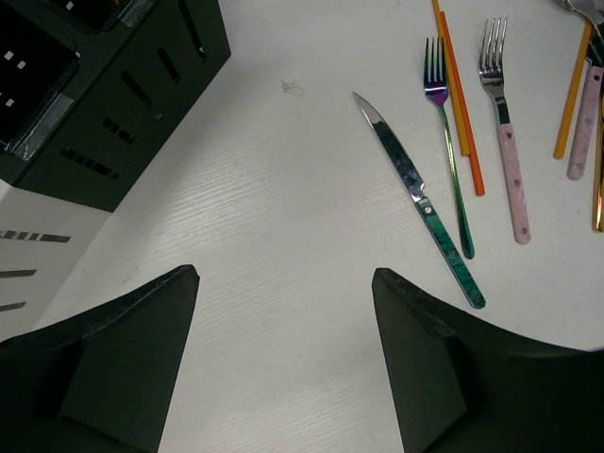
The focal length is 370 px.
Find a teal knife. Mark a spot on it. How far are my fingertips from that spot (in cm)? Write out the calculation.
Where the fingertips would meet: at (284, 274), depth ≈ 14.9 cm
Teal knife: at (420, 197), depth ≈ 34.6 cm
Forward = object depth − fingertip depth = 34.6 − 14.9 = 19.7 cm
Right of the fingertips ≈ 12.0 cm
Down from the fingertips ≈ -5.0 cm
Distance = √(forward² + right² + down²) = √(19.7² + 12.0² + (-5.0)²) = 23.6 cm
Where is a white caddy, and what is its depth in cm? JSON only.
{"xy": [24, 254], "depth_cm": 25.2}
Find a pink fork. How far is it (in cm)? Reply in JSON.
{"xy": [509, 160], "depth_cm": 34.6}
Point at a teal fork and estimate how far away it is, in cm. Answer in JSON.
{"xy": [449, 160], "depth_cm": 35.1}
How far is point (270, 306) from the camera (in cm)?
33.5
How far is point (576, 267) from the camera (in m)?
0.347
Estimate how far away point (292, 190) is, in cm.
34.4
